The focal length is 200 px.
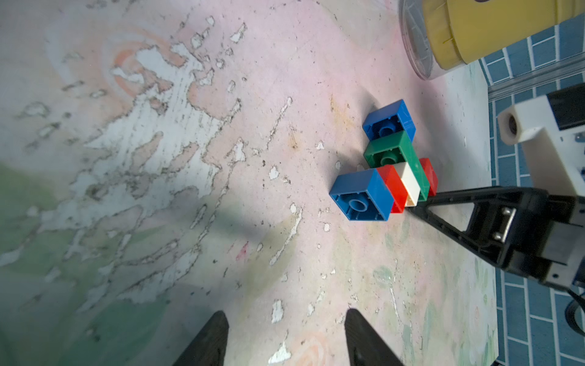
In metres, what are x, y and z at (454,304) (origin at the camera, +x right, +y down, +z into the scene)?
(0.263, 0.159, 0.320)

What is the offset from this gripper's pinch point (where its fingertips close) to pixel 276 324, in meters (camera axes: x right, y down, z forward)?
(-0.006, 0.020, 0.026)

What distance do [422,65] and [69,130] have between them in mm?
340

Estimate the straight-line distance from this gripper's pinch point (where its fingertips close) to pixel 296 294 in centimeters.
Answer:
3.8

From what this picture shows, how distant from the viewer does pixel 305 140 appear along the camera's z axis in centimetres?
14.4

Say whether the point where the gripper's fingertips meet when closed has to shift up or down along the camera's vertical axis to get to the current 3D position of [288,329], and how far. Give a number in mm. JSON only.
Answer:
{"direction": "down", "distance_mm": 26}

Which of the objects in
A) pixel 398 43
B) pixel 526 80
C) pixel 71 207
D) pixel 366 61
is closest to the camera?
pixel 71 207

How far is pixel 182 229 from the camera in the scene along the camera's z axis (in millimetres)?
94

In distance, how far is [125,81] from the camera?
8.5 cm

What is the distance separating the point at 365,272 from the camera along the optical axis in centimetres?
17.7

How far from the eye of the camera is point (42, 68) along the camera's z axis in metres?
0.071

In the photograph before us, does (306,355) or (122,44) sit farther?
(306,355)

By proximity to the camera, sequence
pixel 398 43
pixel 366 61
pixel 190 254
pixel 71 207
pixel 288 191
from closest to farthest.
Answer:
pixel 71 207
pixel 190 254
pixel 288 191
pixel 366 61
pixel 398 43

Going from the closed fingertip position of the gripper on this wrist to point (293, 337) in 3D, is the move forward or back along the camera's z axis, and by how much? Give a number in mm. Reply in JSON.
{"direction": "forward", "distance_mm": 33}

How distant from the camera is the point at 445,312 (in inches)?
11.59

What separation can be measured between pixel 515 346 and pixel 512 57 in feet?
2.370

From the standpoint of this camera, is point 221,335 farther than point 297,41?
No

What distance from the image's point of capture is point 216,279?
0.102m

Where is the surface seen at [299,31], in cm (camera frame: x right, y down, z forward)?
(1.0, -11.0, 14.7)

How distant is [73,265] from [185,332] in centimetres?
5.0

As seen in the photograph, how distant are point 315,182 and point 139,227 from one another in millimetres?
105

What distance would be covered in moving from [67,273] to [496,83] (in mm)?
977

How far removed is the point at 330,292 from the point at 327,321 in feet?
0.059

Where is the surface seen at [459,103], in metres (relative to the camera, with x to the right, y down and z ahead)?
(0.343, -0.172, 0.406)

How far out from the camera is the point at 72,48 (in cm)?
7.6

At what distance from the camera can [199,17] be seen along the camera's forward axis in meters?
0.104

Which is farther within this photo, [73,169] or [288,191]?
[288,191]
